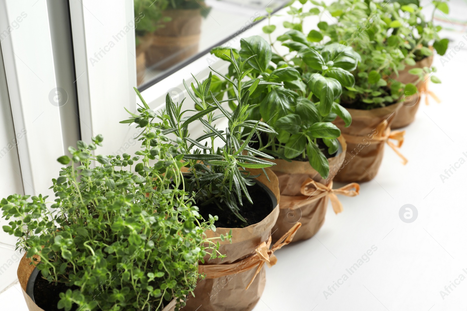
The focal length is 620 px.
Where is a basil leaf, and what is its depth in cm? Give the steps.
Position in the image: (257, 51)
Endpoints: (246, 38), (266, 67)
Size in the image = √((266 − 246)² + (67 − 38)²) = 35 px
Actual size ≈ 4.6 cm
Depth = focal length × actual size / size in the image = 620 × 4.6 / 35 = 81.5 cm
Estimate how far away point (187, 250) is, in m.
0.599
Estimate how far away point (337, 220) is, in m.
0.963
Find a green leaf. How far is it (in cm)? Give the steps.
Position in the image: (324, 91)
Endpoints: (319, 73), (330, 111)
Size in the image = √((330 − 319)² + (111 − 73)²) = 40 px
Actual size ≈ 4.9 cm
Depth = focal length × actual size / size in the image = 620 × 4.9 / 40 = 76.0 cm
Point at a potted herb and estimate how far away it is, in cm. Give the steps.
Position in the image: (295, 121)
Endpoints: (269, 24), (316, 231)
Size in the image = √((316 − 269)² + (231 − 24)²) = 212 px
Actual size ≈ 27.6 cm
Depth = focal length × actual size / size in the image = 620 × 27.6 / 212 = 80.7 cm
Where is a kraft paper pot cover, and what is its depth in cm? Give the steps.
Position in the image: (300, 201)
Endpoints: (275, 240), (340, 136)
Size in the image = √((340 − 275)² + (240 − 136)²) = 123 px
Actual size ≈ 17.1 cm
Depth = focal length × actual size / size in the image = 620 × 17.1 / 123 = 86.2 cm
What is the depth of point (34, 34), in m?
0.676
